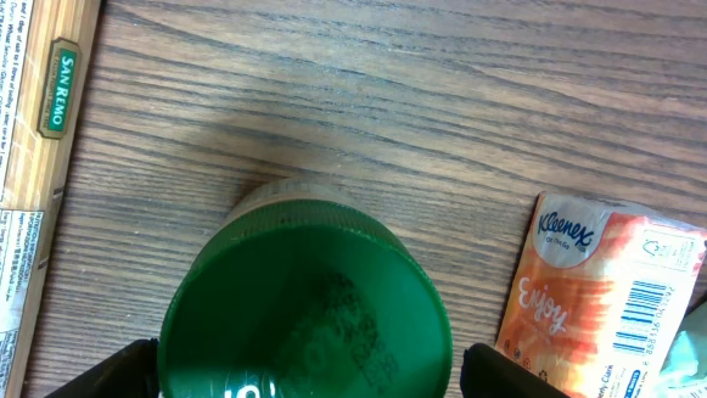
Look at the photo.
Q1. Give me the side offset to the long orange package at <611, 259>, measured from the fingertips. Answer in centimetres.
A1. 9.5 right

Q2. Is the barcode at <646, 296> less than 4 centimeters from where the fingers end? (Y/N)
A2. N

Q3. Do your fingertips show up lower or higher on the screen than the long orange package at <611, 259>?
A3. lower

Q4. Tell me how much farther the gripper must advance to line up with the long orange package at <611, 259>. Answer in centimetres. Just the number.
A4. 3.7

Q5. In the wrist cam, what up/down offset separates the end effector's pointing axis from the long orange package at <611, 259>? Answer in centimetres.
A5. 0.7 up

